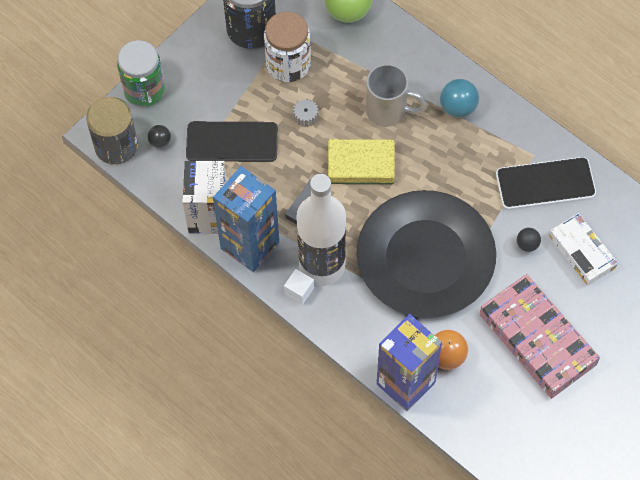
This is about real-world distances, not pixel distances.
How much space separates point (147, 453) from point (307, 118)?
2.688ft

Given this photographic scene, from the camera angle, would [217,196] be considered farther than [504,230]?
No

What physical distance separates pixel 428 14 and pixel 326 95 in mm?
863

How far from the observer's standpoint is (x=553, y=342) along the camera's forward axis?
261.8 cm

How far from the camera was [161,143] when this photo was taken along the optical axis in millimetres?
2782

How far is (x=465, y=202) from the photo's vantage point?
2.74 metres

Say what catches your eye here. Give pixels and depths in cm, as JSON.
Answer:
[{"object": "phone", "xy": [232, 141], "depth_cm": 280.4}]

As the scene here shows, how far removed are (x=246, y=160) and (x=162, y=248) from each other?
673mm

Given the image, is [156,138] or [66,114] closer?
[156,138]

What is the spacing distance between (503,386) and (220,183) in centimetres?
55.4

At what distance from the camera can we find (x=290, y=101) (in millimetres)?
2845

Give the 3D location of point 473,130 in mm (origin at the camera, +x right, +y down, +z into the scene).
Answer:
(261, -186, 2818)

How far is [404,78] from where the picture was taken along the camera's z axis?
276.6cm

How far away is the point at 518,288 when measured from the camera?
2.66 m

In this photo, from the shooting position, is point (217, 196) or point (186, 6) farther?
point (186, 6)

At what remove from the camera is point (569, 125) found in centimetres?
352.6

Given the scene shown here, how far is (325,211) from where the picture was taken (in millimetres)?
2497

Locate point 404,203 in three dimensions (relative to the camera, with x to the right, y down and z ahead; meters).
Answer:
(0.140, -0.061, 2.747)
